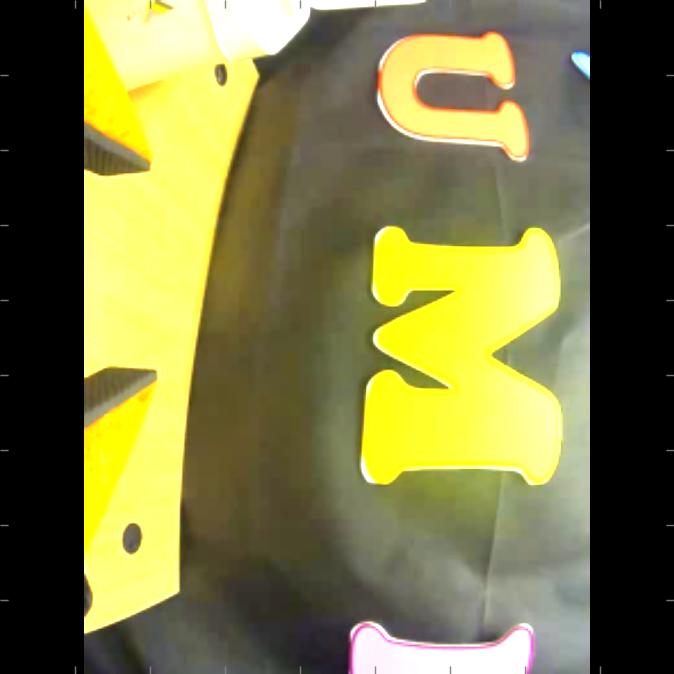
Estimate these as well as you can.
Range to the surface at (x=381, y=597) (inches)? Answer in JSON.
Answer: {"value_in": 18.6}
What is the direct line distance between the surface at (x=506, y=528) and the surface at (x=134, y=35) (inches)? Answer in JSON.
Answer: {"value_in": 29.2}
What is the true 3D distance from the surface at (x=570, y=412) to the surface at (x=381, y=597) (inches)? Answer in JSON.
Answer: {"value_in": 14.7}
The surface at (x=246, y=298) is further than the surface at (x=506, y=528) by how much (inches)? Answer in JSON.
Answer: {"value_in": 6.8}
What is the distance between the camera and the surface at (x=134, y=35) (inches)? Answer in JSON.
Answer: {"value_in": 10.7}
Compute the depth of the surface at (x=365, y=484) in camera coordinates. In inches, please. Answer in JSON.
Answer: {"value_in": 20.3}
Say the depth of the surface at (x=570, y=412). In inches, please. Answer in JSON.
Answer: {"value_in": 18.8}
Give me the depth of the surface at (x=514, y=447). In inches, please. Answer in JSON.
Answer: {"value_in": 19.0}
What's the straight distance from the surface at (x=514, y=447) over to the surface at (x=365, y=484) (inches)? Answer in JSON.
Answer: {"value_in": 8.8}
